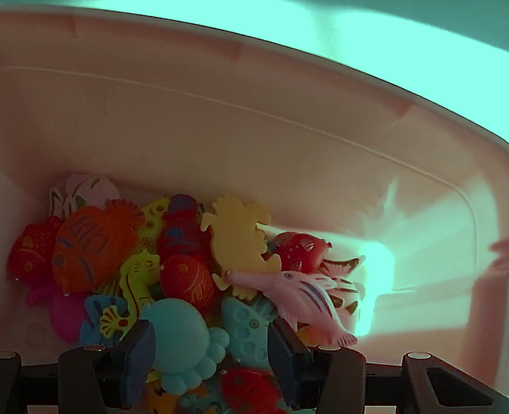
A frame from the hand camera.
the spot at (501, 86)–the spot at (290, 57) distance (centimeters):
35.9
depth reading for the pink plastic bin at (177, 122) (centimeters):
19.3
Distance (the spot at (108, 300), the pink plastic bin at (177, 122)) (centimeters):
10.9
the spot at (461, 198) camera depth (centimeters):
17.8
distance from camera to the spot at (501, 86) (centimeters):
38.1
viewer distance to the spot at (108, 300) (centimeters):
22.2
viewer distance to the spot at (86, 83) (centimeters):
17.4
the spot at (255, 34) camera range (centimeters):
35.0
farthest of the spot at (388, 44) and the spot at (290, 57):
spot at (388, 44)
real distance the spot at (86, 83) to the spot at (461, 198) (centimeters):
18.3
